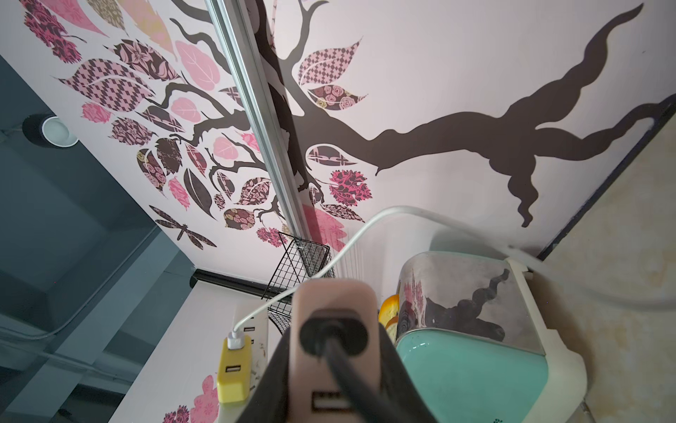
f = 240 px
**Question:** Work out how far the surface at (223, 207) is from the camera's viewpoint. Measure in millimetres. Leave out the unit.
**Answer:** 596

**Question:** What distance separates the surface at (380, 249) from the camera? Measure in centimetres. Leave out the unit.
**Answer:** 53.0

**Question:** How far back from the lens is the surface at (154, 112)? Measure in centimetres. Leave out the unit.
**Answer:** 45.2

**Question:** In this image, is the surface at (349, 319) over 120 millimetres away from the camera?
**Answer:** Nope

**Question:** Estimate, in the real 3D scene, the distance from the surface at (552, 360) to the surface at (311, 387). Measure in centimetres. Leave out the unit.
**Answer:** 32.7

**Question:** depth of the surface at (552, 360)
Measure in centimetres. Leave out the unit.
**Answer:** 25.2

